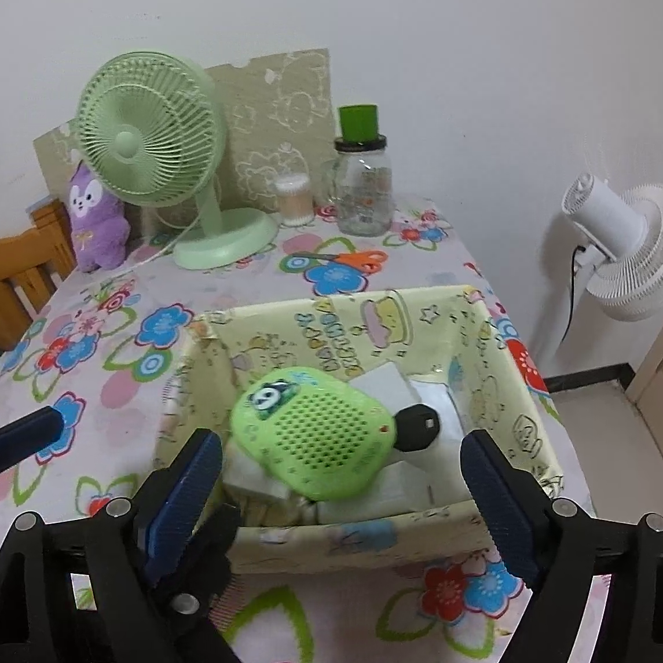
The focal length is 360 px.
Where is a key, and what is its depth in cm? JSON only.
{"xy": [416, 427], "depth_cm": 19.4}
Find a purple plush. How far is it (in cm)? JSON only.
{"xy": [97, 215], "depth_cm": 47.6}
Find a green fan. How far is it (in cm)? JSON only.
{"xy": [152, 134], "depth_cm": 30.4}
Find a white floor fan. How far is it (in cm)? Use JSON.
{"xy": [627, 244], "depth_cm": 45.8}
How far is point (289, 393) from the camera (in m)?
0.209
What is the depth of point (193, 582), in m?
0.074
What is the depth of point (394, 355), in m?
0.261
